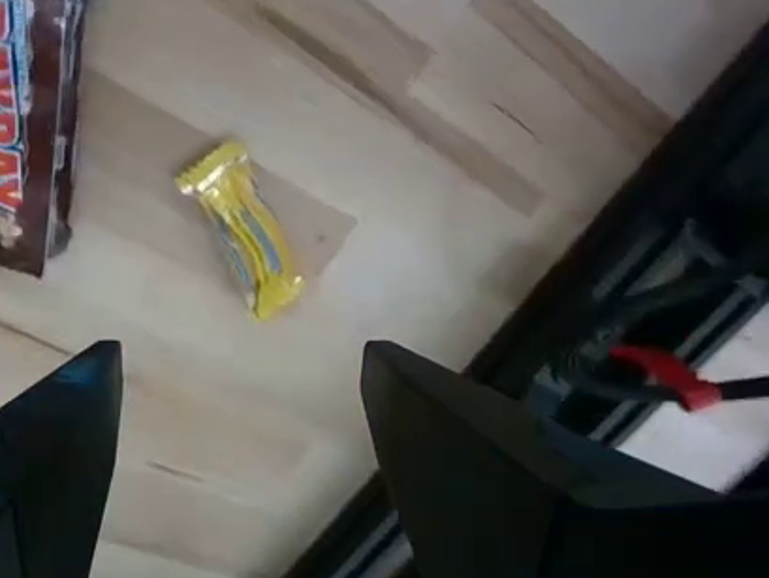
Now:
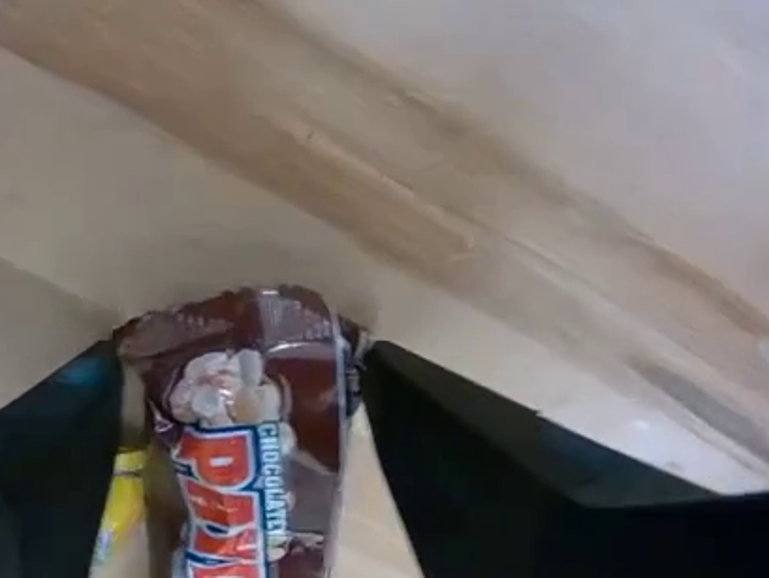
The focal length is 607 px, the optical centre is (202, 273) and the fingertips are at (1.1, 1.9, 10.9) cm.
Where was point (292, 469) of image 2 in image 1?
[32, 30]
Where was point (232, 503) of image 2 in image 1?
out of view
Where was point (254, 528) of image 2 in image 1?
[9, 76]
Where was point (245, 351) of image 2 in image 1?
out of view
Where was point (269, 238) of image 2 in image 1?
out of view
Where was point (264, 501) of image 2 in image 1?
[14, 54]
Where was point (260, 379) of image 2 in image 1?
out of view
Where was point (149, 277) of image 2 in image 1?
out of view
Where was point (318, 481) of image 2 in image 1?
[48, 34]
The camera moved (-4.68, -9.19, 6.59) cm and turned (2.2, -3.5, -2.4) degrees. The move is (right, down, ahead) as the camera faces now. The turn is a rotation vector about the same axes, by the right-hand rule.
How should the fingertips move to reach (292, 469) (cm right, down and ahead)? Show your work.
In image 1: (32, 30)
Lens distortion: small
Without the rotation = (32, 30) rotated by (-2.2, 3.5, 2.4) degrees = (83, 54)
Shift in y = 54 - 469 = -415 px
Pixels from centre = 54 - 273 = -219 px
Depth = (focal length * move down - pixels from centre * move ahead) / shift = (607 * (-9.19) - (-219) * 6.59) / (-415) = (-5578.33 - (-1443.21)) / (-415) = -4135.12 / (-415) = 10.0 cm
Right of the camera = (x - centre x) * depth / focal length = (292 - 202) * 10.0 / 607 = 1.5 cm
Down from the camera = (y - centre y) * depth / focal length = (469 - 273) * 10.0 / 607 = 3.2 cm
Offset = (right, down, depth) - fingertips = (1.5, 3.2, 10.0) - (1.1, 1.9, 10.9) = (0.4, 1.3, -0.9) cm
Between the fingers? yes
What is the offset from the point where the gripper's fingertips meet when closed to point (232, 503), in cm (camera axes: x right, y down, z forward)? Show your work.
In image 1: out of view, so can't triangulate
Depth ≈ 10.6 cm
Right of the camera = (x - centre x) * depth / focal length = (232 - 202) * 10.6 / 607 = 0.5 cm
Down from the camera = (y - centre y) * depth / focal length = (503 - 273) * 10.6 / 607 = 4.0 cm
Offset = (right, down, depth) - fingertips = (0.5, 4.0, 10.6) - (1.1, 1.9, 10.9) = (-0.6, 2.1, -0.3) cm
Between the fingers? no
